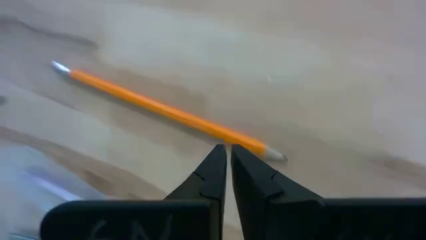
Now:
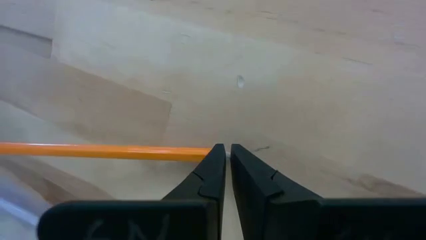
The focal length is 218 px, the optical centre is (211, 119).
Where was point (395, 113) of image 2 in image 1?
[400, 102]
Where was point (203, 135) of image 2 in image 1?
[234, 126]
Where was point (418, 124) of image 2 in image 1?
[420, 110]
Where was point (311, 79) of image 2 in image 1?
[327, 75]
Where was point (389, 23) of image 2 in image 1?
[391, 28]
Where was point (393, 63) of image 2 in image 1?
[396, 60]
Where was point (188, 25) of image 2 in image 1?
[221, 34]
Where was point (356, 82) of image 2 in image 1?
[366, 77]
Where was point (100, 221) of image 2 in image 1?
on the gripper
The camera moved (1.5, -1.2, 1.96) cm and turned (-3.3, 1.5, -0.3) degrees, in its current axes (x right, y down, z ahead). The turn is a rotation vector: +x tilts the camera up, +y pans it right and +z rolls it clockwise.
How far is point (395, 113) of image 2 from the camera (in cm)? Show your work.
Match in image 1: (400, 102)
Lens distortion: small
Without the rotation = (400, 102) rotated by (3.3, -1.5, 0.3) degrees = (391, 91)
Parallax in y = 91 - 113 = -22 px
Pixels from centre = 91 - 119 = -28 px
Depth = (focal length · move down - pixels from centre · move ahead) / parallax = (218 · (-1.2) - (-28) · 1.96) / (-22) = (-261.6 - (-54.88)) / (-22) = -206.72 / (-22) = 9.4 cm
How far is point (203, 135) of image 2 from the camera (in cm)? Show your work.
Match in image 1: (234, 126)
Lens distortion: small
Without the rotation = (234, 126) rotated by (3.3, -1.5, 0.3) degrees = (228, 114)
Parallax in x = 228 - 203 = 25 px
Pixels from centre = 228 - 211 = 17 px
Depth = (focal length · move right - pixels from centre · move ahead) / parallax = (218 · 1.5 - 17 · 1.96) / 25 = (327 - 33.32) / 25 = 293.68 / 25 = 11.7 cm
